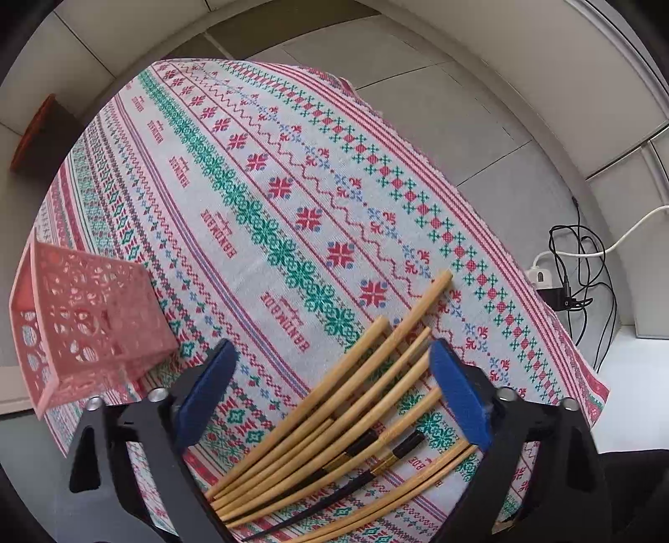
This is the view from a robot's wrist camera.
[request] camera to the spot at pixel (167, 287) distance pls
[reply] The camera is 16.4cm from the spot at pixel (167, 287).
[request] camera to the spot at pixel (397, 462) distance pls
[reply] The camera is 14.3cm from the spot at pixel (397, 462).
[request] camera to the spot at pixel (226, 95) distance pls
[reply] The camera is 18.7cm from the spot at pixel (226, 95).
